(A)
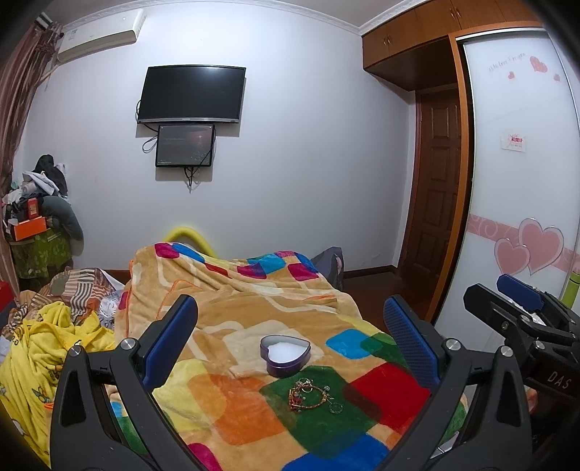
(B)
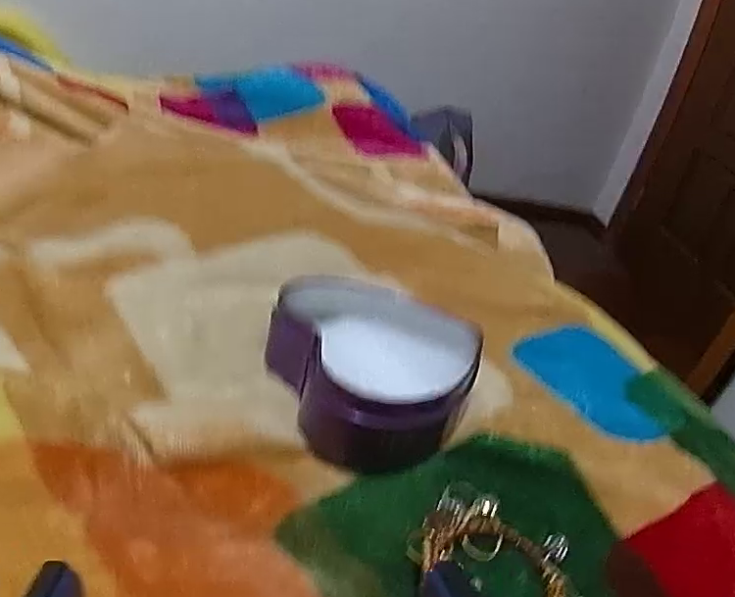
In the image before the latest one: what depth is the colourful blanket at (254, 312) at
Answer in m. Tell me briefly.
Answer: Depth: 0.529 m.
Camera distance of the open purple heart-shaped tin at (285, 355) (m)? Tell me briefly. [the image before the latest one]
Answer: Looks like 0.385 m.
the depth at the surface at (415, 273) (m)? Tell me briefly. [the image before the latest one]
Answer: Somewhere near 1.977 m.
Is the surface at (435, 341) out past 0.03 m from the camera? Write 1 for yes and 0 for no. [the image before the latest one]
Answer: 1
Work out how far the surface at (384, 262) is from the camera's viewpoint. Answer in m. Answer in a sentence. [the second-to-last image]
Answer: I'd say 2.262 m.
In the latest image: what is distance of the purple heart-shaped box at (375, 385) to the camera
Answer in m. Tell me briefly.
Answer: Estimated at 0.246 m.
